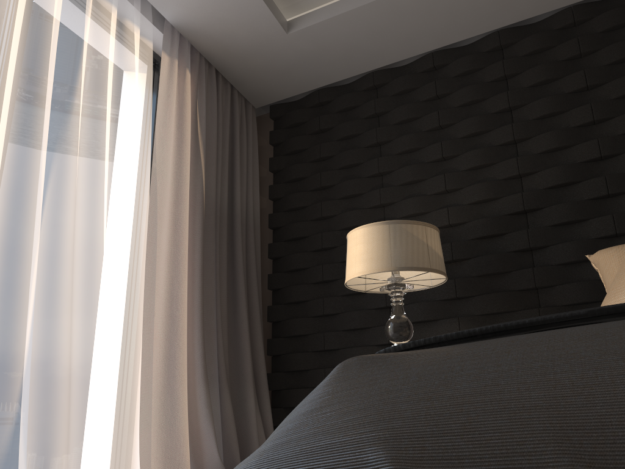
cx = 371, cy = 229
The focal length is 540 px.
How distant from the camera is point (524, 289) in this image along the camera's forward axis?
264 centimetres

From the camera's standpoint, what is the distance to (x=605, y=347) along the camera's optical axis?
535mm

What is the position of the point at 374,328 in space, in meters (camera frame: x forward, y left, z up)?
(2.95, -0.02, -0.55)

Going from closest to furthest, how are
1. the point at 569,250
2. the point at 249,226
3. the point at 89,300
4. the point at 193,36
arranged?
the point at 89,300, the point at 569,250, the point at 193,36, the point at 249,226

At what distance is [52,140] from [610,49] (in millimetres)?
2633

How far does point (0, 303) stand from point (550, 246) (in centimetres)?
230

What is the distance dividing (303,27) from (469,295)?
1.72 m

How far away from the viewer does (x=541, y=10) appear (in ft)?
9.66

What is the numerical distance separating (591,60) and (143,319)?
257 centimetres

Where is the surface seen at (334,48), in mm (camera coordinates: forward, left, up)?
(3173, 216, 1067)

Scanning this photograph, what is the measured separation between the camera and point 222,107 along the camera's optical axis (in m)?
3.30

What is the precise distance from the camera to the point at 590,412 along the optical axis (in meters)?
0.46

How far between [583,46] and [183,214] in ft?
7.39

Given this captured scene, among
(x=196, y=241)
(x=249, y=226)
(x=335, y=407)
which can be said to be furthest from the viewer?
(x=249, y=226)

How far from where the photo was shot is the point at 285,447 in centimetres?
60

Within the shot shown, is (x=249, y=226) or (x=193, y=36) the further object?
(x=249, y=226)

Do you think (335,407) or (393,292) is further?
(393,292)

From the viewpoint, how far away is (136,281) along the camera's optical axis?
2429 millimetres

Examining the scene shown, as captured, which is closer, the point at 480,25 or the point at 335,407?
the point at 335,407

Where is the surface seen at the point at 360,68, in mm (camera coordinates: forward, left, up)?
(3375, 69, 1008)

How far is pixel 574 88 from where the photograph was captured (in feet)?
9.16

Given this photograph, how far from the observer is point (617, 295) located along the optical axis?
1541 millimetres

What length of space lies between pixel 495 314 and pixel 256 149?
1.97 metres
